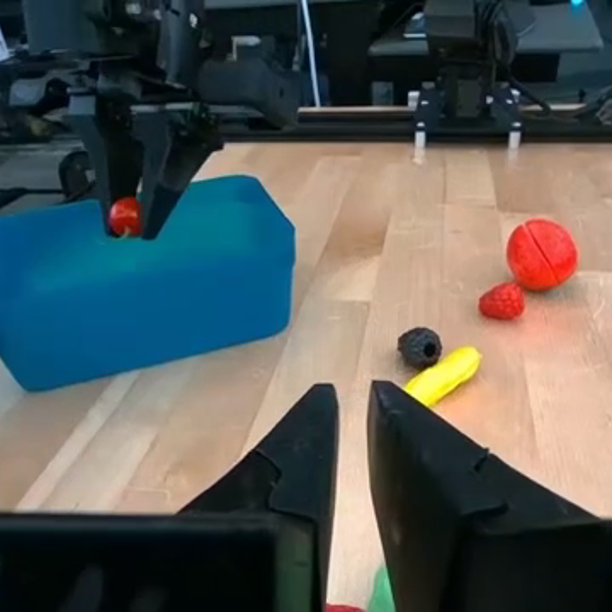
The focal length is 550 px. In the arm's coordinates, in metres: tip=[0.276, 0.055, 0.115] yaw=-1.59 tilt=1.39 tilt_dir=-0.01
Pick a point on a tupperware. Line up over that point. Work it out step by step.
Tupperware: at (138, 279)
Where the gripper would land: below the image
Error right in the image ~ -0.106 m
Error up in the image ~ 0.184 m
Image right, in the arm's axes = (cos(yaw), sin(yaw)) = (cos(-1.59), sin(-1.59)) = (-0.019, -1.000)
Image up, in the arm's axes = (-sin(yaw), cos(yaw)) = (1.000, -0.019)
Move = error right * image right + error up * image up = -0.106 * (-0.019, -1.000) + 0.184 * (1.000, -0.019) = (0.186, 0.103) m
New position = tip + move = (0.276, 0.055) + (0.186, 0.103) = (0.462, 0.158) m
Length of the move = sqrt(0.186**2 + 0.103**2) = 0.213 m
Lined up before moving (within 0.02 m)? 0.213 >= 0.02, so no
